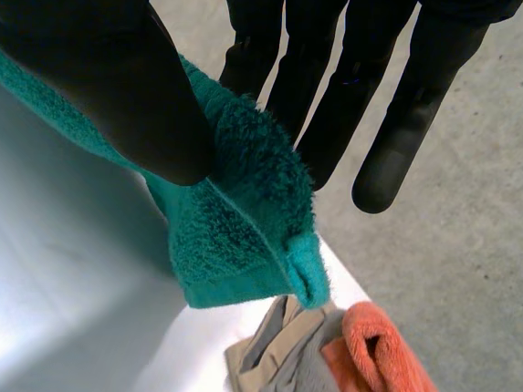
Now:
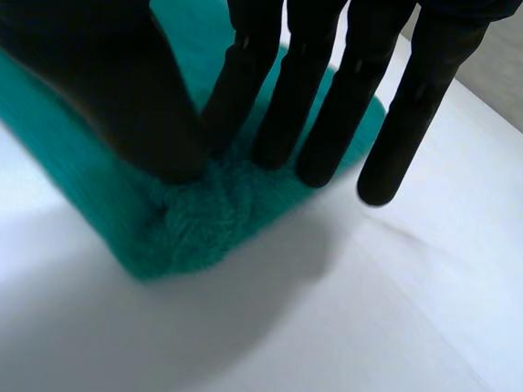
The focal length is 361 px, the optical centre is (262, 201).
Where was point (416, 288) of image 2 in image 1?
[66, 291]
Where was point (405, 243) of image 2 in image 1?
[76, 263]
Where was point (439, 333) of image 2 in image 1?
[67, 318]
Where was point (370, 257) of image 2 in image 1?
[34, 272]
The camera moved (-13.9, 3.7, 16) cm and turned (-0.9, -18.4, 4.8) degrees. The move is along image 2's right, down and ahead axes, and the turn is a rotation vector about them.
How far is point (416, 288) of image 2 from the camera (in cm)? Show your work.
Same point in image 1: (66, 291)
Lens distortion: small
Without the rotation = (66, 291) rotated by (0.9, 18.4, -4.8) degrees = (205, 286)
Shift in x = 205 − 416 = -211 px
Pixels from centre = 205 − 262 = -57 px
Depth = (focal length × move right − pixels from centre × move ahead) ÷ shift = (361 × (-13.9) − (-57) × 16) ÷ (-211) = (-5017.9 − (-912)) ÷ (-211) = -4105.9 ÷ (-211) = 19.5 cm
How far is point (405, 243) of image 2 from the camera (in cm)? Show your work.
Same point in image 1: (76, 263)
Lens distortion: small
Without the rotation = (76, 263) rotated by (0.9, 18.4, -4.8) degrees = (211, 261)
Shift in x = 211 − 405 = -194 px
Pixels from centre = 211 − 262 = -51 px
Depth = (focal length × move right − pixels from centre × move ahead) ÷ shift = (361 × (-13.9) − (-51) × 16) ÷ (-194) = (-5017.9 − (-816)) ÷ (-194) = -4201.9 ÷ (-194) = 21.7 cm
